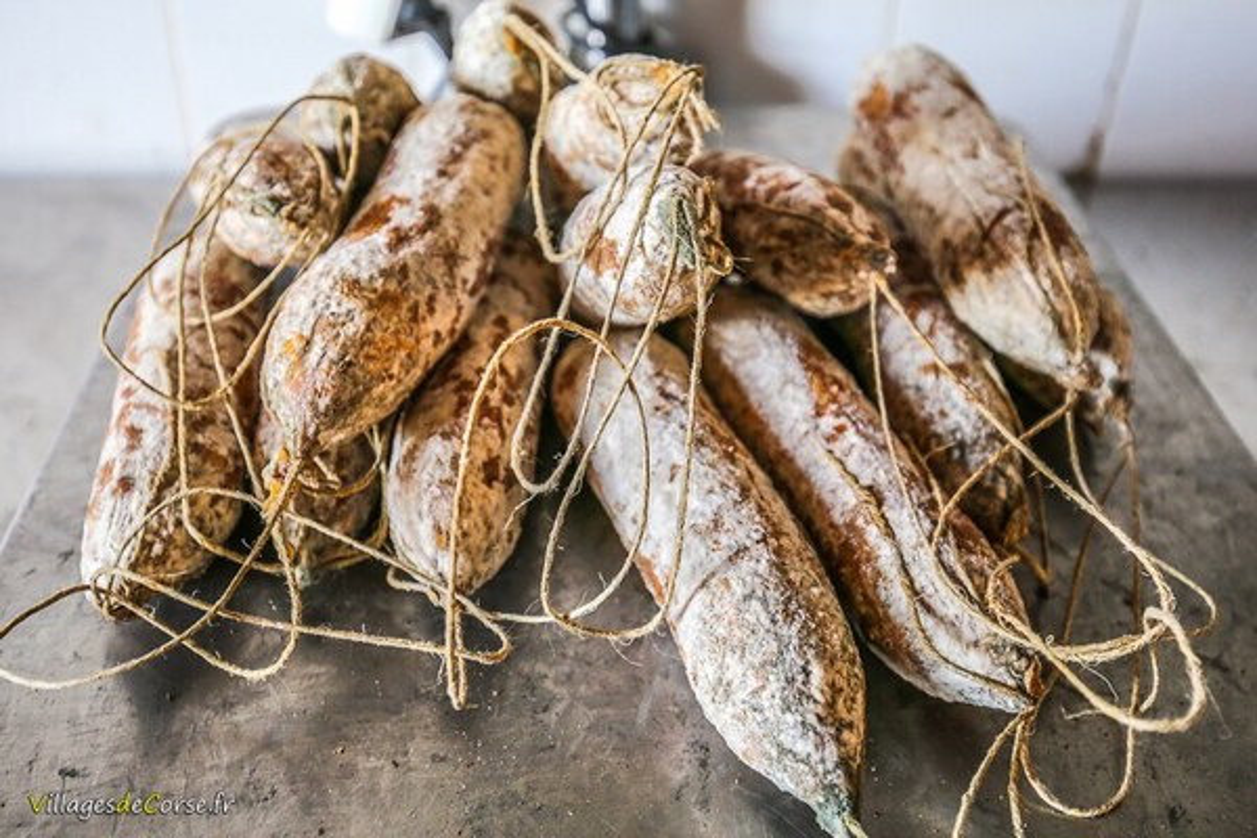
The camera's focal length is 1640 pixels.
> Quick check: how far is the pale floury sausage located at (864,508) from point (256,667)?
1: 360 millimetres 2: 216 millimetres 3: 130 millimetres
2
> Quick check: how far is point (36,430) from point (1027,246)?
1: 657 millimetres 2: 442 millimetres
2
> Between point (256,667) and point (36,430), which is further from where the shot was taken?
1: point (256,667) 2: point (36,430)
2
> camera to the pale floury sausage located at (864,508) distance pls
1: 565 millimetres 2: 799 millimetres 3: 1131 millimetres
1
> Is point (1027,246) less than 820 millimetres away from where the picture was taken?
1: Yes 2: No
1
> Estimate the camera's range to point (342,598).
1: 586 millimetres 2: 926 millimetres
1
